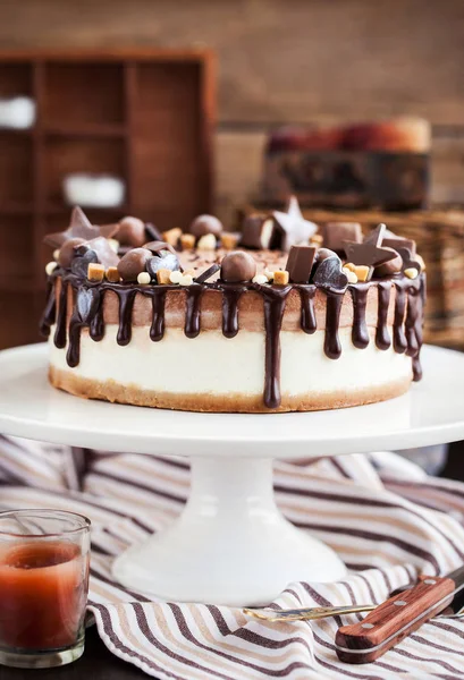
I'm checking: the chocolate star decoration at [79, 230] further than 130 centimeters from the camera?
No

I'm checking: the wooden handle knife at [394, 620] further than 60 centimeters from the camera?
Yes

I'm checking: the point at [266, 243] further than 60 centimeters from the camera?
Yes

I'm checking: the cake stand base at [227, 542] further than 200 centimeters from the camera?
No

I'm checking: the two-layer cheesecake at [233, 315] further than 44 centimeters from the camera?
Yes

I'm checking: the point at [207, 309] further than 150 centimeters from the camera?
No

